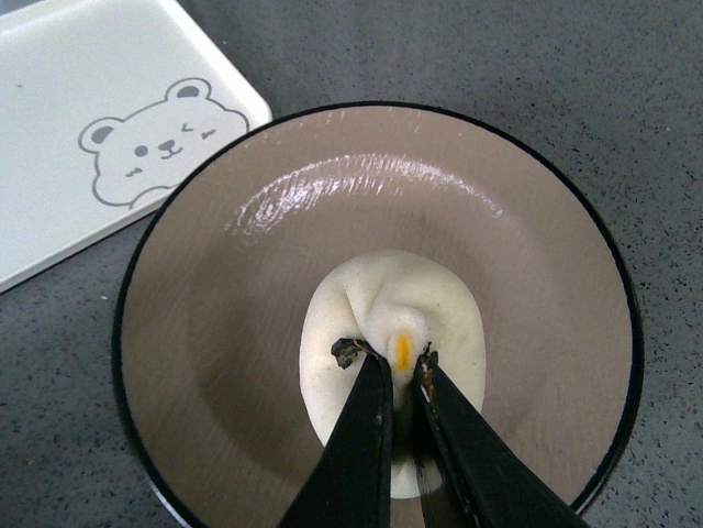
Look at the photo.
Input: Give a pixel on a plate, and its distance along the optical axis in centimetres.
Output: (220,362), 20cm
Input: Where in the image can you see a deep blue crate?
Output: There isn't a deep blue crate in this view.
